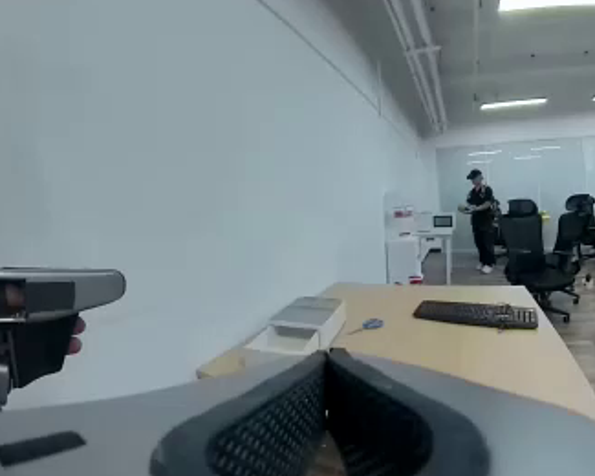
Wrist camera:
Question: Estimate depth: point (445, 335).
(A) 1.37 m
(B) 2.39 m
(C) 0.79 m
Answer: (C) 0.79 m

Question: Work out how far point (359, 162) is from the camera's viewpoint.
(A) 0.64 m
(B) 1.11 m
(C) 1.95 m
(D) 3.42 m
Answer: (C) 1.95 m

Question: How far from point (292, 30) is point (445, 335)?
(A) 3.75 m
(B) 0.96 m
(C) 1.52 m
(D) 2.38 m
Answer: (C) 1.52 m

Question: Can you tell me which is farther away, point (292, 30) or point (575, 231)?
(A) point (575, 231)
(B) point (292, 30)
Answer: (A) point (575, 231)

